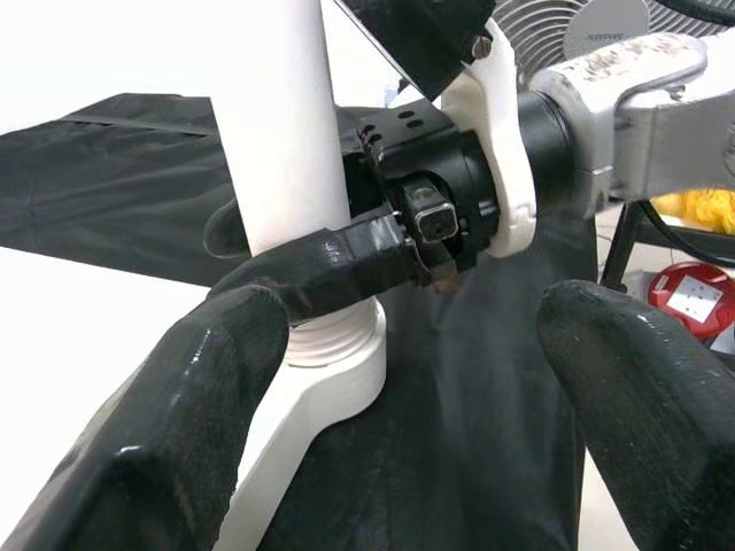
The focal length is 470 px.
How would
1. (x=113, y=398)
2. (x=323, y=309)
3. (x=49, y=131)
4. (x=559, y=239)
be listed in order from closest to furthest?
(x=113, y=398)
(x=323, y=309)
(x=559, y=239)
(x=49, y=131)

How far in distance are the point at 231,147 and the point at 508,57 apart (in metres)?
0.08

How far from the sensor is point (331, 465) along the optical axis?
0.19 meters

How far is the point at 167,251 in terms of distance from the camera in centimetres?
30.4

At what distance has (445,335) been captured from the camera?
0.23 meters

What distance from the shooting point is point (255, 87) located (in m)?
0.13

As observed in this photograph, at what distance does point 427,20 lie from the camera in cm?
11.1

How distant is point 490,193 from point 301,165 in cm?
5.9

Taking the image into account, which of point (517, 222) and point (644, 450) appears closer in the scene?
point (644, 450)

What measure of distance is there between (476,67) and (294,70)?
50 millimetres

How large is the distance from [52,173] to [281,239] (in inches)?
15.83

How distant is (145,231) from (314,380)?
0.21 meters

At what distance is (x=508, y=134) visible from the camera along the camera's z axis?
0.14 m

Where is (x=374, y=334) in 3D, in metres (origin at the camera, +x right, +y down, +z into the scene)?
(0.001, 0.025, 0.196)

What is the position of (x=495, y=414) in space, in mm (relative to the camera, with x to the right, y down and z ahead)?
(51, 59, 197)

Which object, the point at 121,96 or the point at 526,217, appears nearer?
the point at 526,217

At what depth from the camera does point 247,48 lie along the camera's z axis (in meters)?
0.12

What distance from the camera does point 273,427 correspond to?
165 millimetres

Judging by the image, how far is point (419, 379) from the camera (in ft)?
0.71

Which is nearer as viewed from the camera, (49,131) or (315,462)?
(315,462)

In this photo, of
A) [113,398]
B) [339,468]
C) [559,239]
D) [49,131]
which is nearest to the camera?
[113,398]

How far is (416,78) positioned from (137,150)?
0.41 metres

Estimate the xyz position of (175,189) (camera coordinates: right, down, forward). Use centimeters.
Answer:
(-15.9, -6.8, 37.2)
